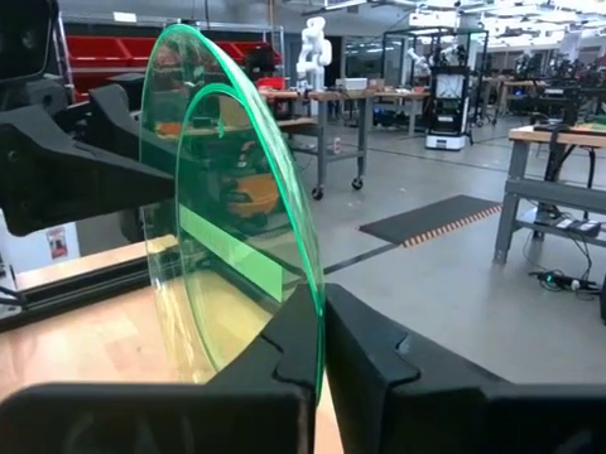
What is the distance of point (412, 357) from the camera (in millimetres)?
67

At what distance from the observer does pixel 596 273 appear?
8.221 ft

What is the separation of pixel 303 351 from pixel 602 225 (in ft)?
9.994

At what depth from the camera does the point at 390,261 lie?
8.848 ft

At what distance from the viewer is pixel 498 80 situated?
18.248ft

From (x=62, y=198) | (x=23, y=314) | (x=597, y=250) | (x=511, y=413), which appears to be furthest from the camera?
(x=597, y=250)

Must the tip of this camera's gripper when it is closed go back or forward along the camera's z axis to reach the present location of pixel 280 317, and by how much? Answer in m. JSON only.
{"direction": "back", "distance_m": 0.027}

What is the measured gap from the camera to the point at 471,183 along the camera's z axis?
434.4 cm

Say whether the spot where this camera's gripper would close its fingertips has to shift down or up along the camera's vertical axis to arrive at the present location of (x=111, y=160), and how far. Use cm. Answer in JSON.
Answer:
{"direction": "up", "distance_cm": 5.0}

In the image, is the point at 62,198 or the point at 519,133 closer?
the point at 62,198

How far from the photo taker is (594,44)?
5.351 meters

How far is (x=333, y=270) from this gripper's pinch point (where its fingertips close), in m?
2.484

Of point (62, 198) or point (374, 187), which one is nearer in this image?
point (62, 198)

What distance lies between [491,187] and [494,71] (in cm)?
241.3

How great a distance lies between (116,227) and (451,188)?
316.2cm

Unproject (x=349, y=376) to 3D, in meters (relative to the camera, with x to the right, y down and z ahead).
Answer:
(0.009, 0.028, 0.078)

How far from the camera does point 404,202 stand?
12.463ft

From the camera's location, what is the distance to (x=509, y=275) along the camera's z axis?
2547 millimetres

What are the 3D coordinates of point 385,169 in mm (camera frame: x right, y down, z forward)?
(980, -688, 4976)

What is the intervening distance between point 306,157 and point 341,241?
1.859m

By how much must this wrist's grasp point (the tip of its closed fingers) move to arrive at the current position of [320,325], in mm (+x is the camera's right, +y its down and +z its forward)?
(0, 1, -25)

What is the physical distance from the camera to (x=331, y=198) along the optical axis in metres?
3.943

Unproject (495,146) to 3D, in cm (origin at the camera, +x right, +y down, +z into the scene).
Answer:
(259.2, -108.4, 568.2)

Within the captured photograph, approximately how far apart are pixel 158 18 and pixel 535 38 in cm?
481.7

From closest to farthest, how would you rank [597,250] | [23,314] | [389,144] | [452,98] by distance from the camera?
1. [23,314]
2. [597,250]
3. [452,98]
4. [389,144]

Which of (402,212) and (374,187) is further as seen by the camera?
(374,187)

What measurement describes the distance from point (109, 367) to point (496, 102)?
21.366ft
